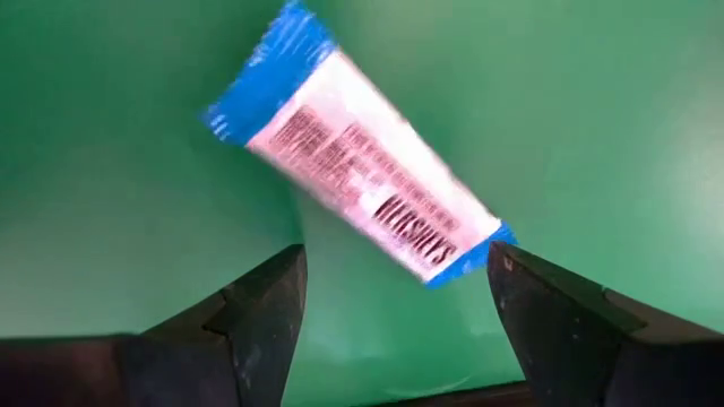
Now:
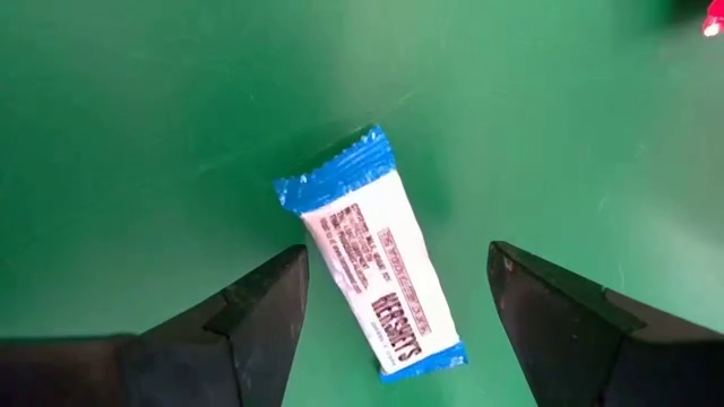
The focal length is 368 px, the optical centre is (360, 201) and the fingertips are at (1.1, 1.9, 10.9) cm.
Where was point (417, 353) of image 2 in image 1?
[453, 251]
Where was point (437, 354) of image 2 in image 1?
[478, 245]
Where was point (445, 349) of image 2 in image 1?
[486, 238]
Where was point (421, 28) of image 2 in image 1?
out of view
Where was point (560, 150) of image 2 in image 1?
out of view
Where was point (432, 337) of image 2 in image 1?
[464, 229]
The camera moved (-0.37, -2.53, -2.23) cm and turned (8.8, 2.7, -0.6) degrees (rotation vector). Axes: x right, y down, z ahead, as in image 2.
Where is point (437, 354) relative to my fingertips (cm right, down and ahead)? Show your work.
In image 1: (478, 245)
Lens distortion: small
With the camera's turn undone = (478, 245) rotated by (-8.8, -2.7, 0.6) degrees = (462, 304)
Parallax in y = 304 - 354 = -50 px
Pixels from centre = 304 - 201 = 103 px
Depth = (focal length * move down - pixels from centre * move ahead) / parallax = (368 * (-2.53) - 103 * (-2.23)) / (-50) = (-931.04 - (-229.69)) / (-50) = -701.35 / (-50) = 14.0 cm
Right of the camera = (x - centre x) * depth / focal length = (437 - 360) * 14.0 / 368 = 2.9 cm
Down from the camera = (y - centre y) * depth / focal length = (354 - 201) * 14.0 / 368 = 5.8 cm
Offset = (right, down, depth) - fingertips = (2.9, 5.8, 14.0) - (1.1, 1.9, 10.9) = (1.8, 3.9, 3.1) cm
Between the fingers? no
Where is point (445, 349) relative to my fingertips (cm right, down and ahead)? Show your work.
In image 1: (486, 238)
Lens distortion: small
With the camera's turn undone = (486, 238) rotated by (-8.8, -2.7, 0.6) degrees = (469, 297)
Parallax in y = 297 - 349 = -52 px
Pixels from centre = 297 - 201 = 96 px
Depth = (focal length * move down - pixels from centre * move ahead) / parallax = (368 * (-2.53) - 96 * (-2.23)) / (-52) = (-931.04 - (-214.08)) / (-52) = -716.96 / (-52) = 13.8 cm
Right of the camera = (x - centre x) * depth / focal length = (445 - 360) * 13.8 / 368 = 3.2 cm
Down from the camera = (y - centre y) * depth / focal length = (349 - 201) * 13.8 / 368 = 5.5 cm
Offset = (right, down, depth) - fingertips = (3.2, 5.5, 13.8) - (1.1, 1.9, 10.9) = (2.1, 3.6, 2.9) cm
Between the fingers? no
